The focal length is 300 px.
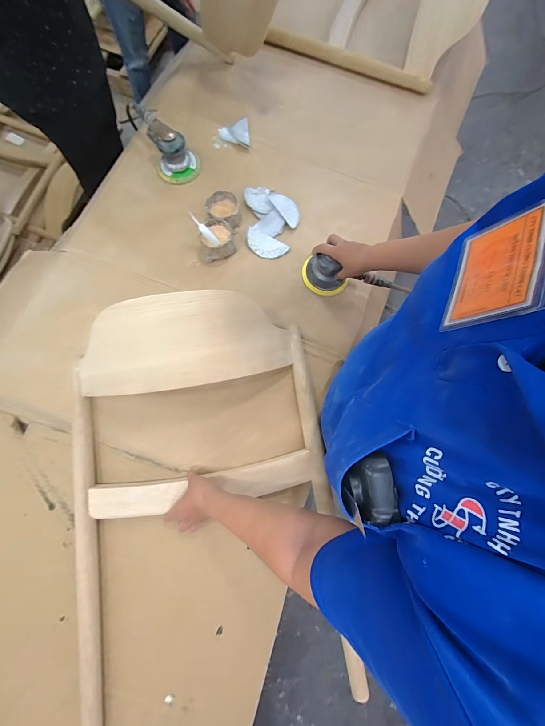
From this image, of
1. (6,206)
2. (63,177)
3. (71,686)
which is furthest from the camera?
(6,206)

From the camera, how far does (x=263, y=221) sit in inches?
30.91

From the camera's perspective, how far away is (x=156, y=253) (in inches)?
29.64

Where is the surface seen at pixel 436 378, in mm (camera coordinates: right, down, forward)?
(123, 12, 228)

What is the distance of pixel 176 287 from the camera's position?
0.742 meters

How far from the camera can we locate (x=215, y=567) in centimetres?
63.0

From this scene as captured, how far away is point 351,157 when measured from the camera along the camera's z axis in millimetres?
834

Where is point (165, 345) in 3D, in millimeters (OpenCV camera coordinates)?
(-200, -32, 563)

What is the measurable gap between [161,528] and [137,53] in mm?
1851

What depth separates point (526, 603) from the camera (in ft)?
0.438

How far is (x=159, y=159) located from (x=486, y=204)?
171.3cm

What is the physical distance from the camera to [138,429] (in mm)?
665

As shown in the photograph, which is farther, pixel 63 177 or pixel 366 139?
pixel 63 177

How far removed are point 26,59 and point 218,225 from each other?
535mm

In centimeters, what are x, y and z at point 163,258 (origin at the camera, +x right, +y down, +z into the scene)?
(-27.1, -25.8, 75.1)

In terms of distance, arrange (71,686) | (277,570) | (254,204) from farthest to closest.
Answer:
1. (254,204)
2. (71,686)
3. (277,570)

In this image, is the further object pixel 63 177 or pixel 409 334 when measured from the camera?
pixel 63 177

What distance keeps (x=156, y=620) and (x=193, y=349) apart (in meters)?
0.514

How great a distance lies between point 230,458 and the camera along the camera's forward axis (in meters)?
0.655

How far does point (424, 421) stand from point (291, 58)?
3.864ft

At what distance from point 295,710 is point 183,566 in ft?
3.711

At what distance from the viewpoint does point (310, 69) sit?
90.2 cm

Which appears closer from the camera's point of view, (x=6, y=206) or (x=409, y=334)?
(x=409, y=334)
